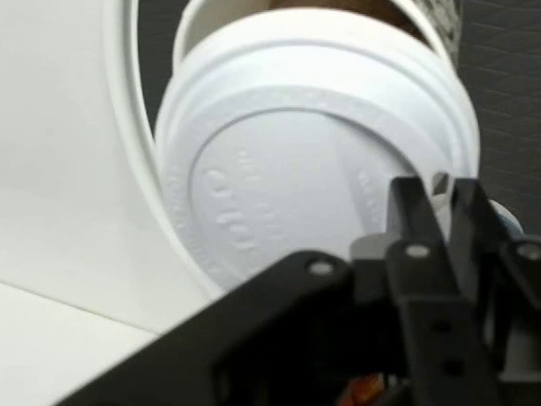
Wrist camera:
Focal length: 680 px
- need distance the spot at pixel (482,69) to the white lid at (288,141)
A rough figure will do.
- ~6 in.
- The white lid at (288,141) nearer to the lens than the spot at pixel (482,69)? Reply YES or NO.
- YES.
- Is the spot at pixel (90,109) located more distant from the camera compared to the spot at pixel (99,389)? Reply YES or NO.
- YES.
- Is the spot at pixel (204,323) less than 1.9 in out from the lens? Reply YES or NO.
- NO.
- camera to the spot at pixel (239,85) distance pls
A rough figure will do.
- ~6 in.
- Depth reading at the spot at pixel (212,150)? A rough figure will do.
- ~7 in.
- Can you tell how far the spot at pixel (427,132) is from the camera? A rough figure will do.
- ~6 in.
